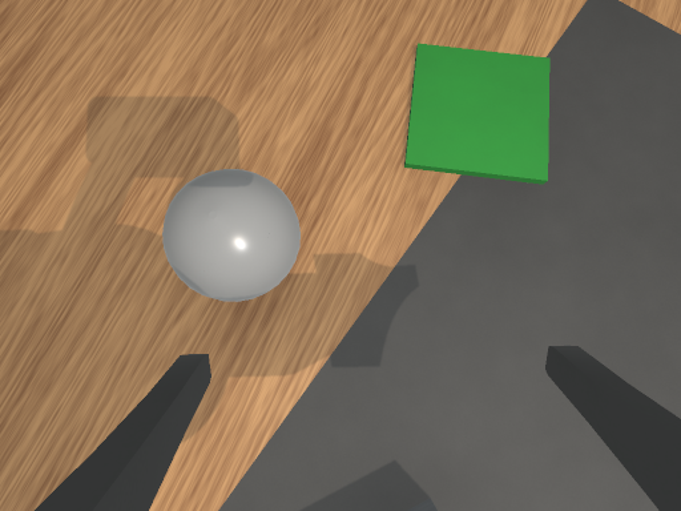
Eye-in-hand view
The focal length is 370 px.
**Question:** How big is the depth gap between point (655, 9) and the ball at (232, 234)?
**Answer:** 8.7 cm farther.

**Question:** What's the distance from my viewpoint to the tile at (479, 113)?
**Answer:** That's 20.4 cm.

**Question:** the camera and point (206, 25) less than 33 cm apart?
**Answer:** Yes.

**Question:** Tell me whether point (680, 163) is closer to the camera than point (391, 415).
**Answer:** No.

**Question:** Is the camera closer to point (664, 48) than to point (339, 359)?
**Answer:** No.

**Question:** Quick one: depth of point (150, 232)?
**Answer:** Point (150, 232) sits about 19.5 cm away.

**Question:** In the actual world, the tile at (479, 113) is how far from point (664, 48)?
**Answer:** Approximately 12.2 cm.

